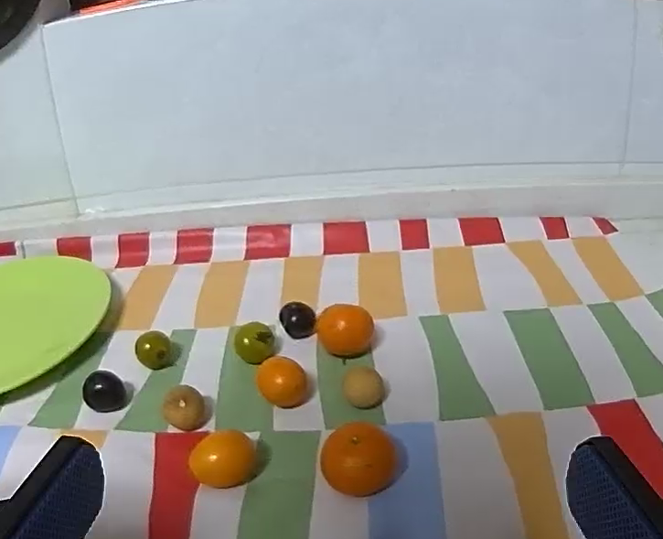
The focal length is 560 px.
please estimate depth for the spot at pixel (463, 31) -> Somewhere near 47cm.
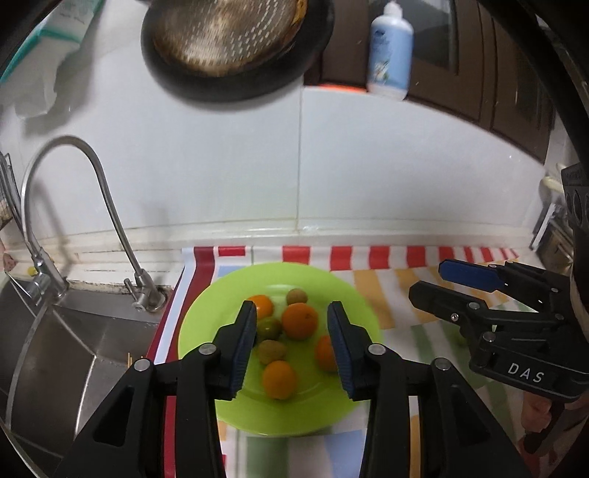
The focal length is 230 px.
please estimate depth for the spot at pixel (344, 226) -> Somewhere near 34cm.
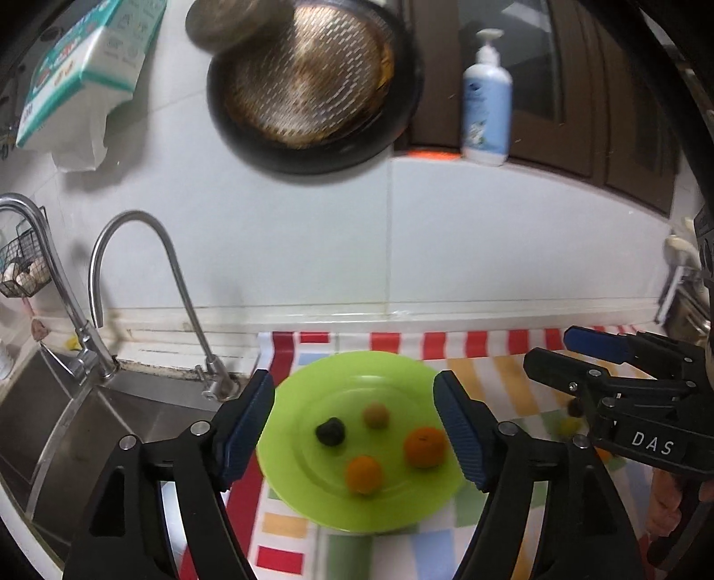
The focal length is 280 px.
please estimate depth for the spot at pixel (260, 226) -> Somewhere near 30cm.
